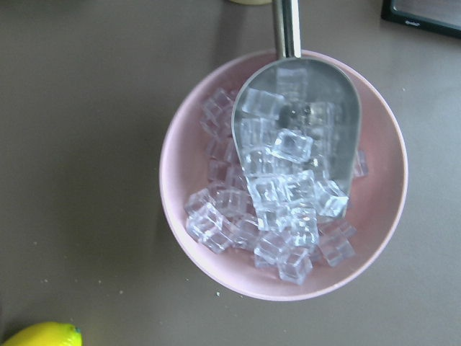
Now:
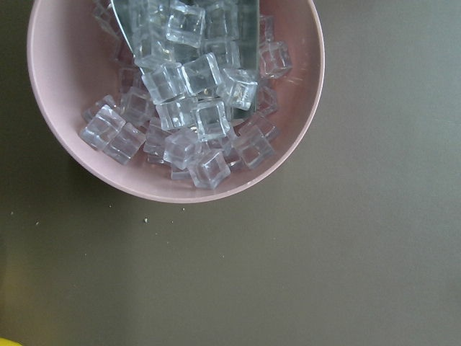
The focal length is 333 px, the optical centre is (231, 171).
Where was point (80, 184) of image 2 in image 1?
[162, 257]
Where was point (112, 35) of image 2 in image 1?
[208, 134]
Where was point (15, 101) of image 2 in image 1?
[113, 180]
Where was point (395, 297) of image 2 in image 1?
out of view
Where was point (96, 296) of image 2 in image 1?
out of view
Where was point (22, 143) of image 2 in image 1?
[115, 217]
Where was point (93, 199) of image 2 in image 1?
[173, 272]
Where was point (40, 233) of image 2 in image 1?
[123, 301]
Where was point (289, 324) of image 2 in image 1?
out of view
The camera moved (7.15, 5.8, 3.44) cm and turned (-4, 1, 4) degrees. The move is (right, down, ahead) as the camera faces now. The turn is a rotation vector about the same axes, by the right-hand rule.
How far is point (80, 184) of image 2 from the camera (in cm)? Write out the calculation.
Same point in image 1: (162, 257)
Lens distortion: small
Corrected for the turn = (162, 257) rotated by (4, -1, -4) degrees = (162, 238)
Parallax in x = 162 - 80 = 82 px
Pixels from centre = 162 - 231 = -69 px
Depth = (focal length × move right - pixels from centre × move ahead) / parallax = (333 × 7.15 - (-69) × 3.44) / 82 = (2380.95 - (-237.36)) / 82 = 2618.31 / 82 = 31.9 cm
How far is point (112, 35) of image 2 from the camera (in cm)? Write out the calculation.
Same point in image 1: (208, 134)
Lens distortion: small
Corrected for the turn = (208, 134) rotated by (4, -1, -4) degrees = (199, 112)
Parallax in x = 199 - 112 = 87 px
Pixels from centre = 199 - 231 = -32 px
Depth = (focal length × move right - pixels from centre × move ahead) / parallax = (333 × 7.15 - (-32) × 3.44) / 87 = (2380.95 - (-110.08)) / 87 = 2491.03 / 87 = 28.6 cm
